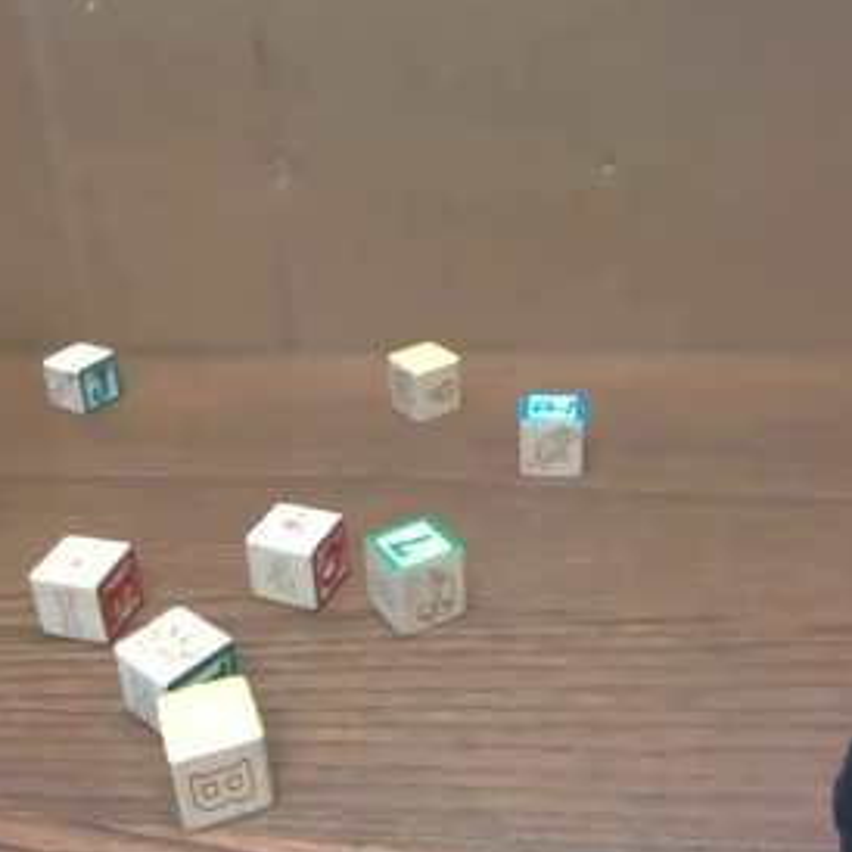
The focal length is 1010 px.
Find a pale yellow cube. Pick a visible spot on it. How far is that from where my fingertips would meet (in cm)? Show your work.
Where the fingertips would meet: pixel (356, 767), depth ≈ 9.5 cm
Pale yellow cube: pixel (213, 726), depth ≈ 31.3 cm
Forward = object depth - fingertip depth = 31.3 - 9.5 = 21.8 cm
Right of the fingertips ≈ -4.5 cm
Down from the fingertips ≈ 6.8 cm
Straight-line distance = √(forward² + right² + down²) = √(21.8² + (-4.5)² + 6.8²) = 23.3 cm
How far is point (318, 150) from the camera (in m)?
0.59
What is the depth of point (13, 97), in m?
0.61
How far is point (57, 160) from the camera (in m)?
0.63
